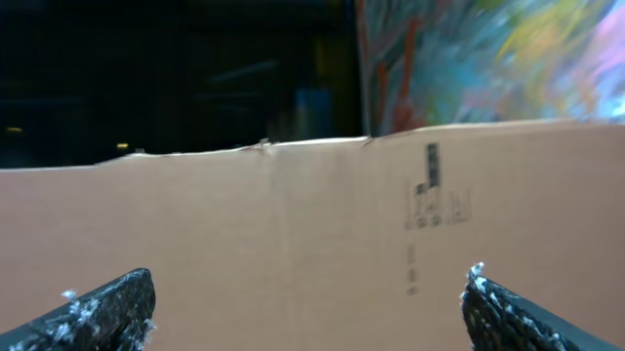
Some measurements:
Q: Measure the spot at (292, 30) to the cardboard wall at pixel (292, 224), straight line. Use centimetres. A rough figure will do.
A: 209 cm
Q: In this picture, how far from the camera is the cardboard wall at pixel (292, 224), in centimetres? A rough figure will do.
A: 43 cm
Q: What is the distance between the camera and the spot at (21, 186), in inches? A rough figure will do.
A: 14 in
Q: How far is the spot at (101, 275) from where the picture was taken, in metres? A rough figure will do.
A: 0.37 m
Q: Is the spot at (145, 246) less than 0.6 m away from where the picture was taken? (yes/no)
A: yes
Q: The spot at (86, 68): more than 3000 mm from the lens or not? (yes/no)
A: no
